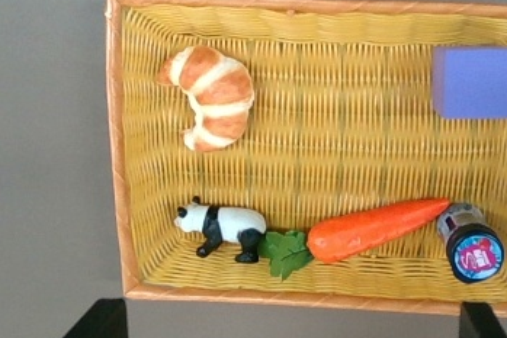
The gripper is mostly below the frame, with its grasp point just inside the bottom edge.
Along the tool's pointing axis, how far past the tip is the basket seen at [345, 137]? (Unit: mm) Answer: Approx. 401 mm
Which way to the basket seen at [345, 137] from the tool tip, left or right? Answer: Right
